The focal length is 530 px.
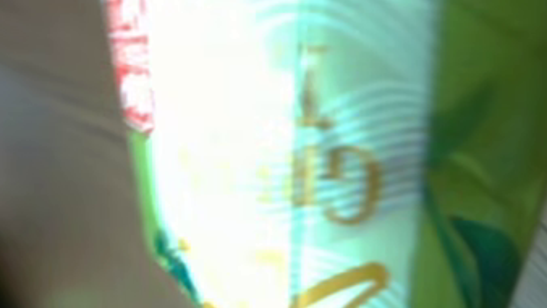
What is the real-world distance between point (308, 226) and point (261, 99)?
0.047 ft

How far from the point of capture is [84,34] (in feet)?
1.137

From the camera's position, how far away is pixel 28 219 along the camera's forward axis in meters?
0.427

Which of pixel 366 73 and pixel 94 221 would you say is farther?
pixel 94 221

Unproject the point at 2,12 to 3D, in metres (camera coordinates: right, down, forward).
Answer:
(-0.193, -0.101, 0.424)

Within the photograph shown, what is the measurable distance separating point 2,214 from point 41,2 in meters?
0.183

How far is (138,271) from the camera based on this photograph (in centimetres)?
32.7

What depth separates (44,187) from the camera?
1.326 feet

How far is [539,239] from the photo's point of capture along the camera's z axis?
16.0 cm

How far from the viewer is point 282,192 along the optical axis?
0.187 feet

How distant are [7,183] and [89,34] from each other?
0.570 ft

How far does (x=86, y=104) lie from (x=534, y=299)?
0.288 metres

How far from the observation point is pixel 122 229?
13.25 inches

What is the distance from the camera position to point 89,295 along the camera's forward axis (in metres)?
0.372

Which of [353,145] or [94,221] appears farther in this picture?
[94,221]

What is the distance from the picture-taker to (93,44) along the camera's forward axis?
13.45 inches

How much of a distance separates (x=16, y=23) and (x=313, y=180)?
40.8 cm

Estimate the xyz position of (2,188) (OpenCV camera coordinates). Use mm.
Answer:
(-214, 30, 457)

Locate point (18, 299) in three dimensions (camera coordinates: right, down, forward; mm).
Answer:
(-205, 120, 455)

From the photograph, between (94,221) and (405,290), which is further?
(94,221)
